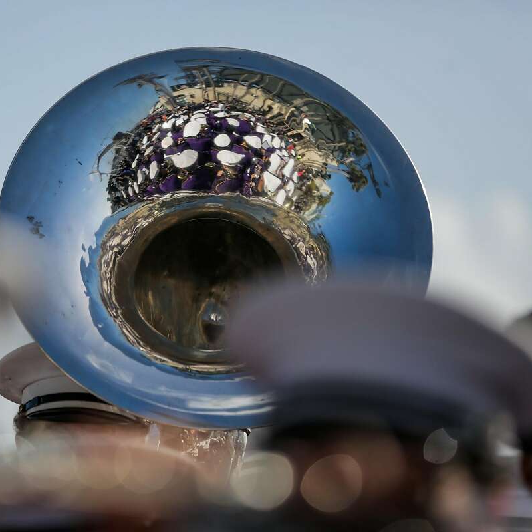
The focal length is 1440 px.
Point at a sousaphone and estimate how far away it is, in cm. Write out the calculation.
Location: (195, 220)
Edges: (16, 303), (390, 134)
Apparent size = √((390 - 16)² + (303 - 134)²) = 410 px
Physical size ≈ 60.0 cm
Distance from the camera = focal length · physical size / apparent size = 1440 · 60.0 / 410 = 210.7 cm
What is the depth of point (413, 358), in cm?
135.6
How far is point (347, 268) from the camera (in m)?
2.054
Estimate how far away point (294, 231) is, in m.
2.137
